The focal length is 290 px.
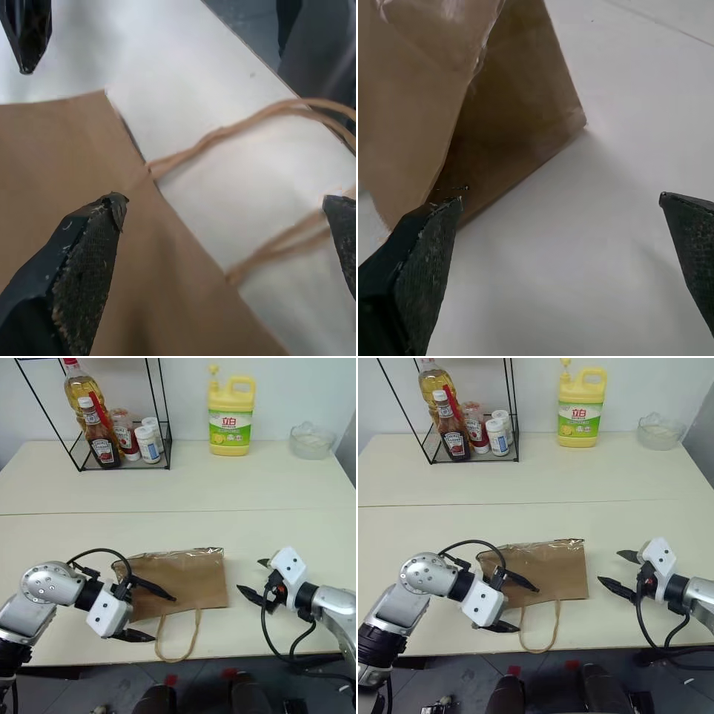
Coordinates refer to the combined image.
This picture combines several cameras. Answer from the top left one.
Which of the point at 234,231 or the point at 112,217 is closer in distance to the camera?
the point at 112,217

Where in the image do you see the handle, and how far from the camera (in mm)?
(297,232), 126 mm

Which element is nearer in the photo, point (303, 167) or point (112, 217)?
point (112, 217)

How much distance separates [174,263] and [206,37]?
144 millimetres

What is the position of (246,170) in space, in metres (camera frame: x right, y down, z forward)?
(0.035, -0.004, 0.149)

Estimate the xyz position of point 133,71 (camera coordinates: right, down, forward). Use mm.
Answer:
(-31, -75, 211)

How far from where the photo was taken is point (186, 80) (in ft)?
0.611

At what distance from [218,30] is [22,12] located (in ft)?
0.371

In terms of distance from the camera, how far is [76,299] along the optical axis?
0.067 meters

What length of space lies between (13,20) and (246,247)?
173 mm

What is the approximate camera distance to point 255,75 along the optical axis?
0.165 metres

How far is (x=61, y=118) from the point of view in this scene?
0.555 feet

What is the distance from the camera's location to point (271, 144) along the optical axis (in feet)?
0.485

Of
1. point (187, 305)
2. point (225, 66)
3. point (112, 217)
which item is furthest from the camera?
point (225, 66)

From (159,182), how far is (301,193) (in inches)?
3.03

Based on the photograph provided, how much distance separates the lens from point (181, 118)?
0.178 m

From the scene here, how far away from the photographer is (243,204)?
0.468 feet

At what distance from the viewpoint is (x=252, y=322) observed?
121 millimetres
